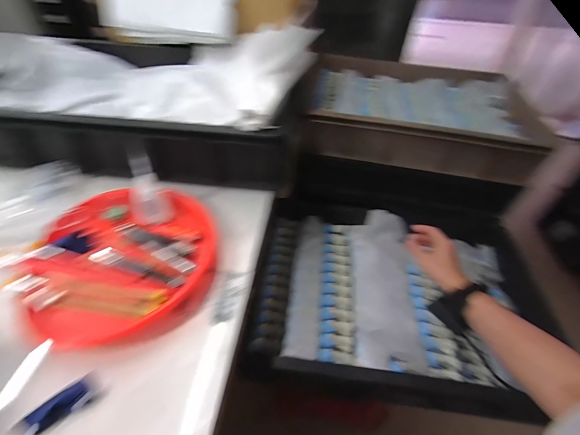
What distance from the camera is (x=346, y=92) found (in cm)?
83.4

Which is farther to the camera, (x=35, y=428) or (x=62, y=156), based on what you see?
(x=62, y=156)

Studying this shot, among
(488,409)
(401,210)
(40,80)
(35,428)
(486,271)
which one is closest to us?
(35,428)

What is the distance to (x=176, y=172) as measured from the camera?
530 millimetres

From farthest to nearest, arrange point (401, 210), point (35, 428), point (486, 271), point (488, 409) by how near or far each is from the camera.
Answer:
1. point (401, 210)
2. point (486, 271)
3. point (488, 409)
4. point (35, 428)

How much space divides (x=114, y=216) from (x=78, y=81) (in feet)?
1.319

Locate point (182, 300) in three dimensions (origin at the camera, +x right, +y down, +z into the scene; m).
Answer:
(-0.138, 0.107, 0.370)

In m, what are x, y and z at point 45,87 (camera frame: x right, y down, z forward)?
(-0.506, -0.270, 0.601)

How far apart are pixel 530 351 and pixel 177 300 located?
0.455 meters

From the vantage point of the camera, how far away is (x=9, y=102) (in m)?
0.556

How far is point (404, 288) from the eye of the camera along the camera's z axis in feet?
1.996

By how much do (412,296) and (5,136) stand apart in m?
0.819

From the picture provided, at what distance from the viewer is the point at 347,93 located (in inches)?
32.71

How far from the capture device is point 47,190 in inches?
19.31

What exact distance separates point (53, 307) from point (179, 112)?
0.353 m

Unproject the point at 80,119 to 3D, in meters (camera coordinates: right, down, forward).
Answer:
(-0.330, -0.154, 0.457)

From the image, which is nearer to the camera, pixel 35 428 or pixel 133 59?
pixel 35 428

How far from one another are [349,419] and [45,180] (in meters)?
0.990

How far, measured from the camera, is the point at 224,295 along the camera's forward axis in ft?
1.267

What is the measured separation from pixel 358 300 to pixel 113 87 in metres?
0.666

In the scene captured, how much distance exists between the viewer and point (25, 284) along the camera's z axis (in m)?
0.363

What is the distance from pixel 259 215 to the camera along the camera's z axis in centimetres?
48.2

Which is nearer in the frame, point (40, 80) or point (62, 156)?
point (62, 156)
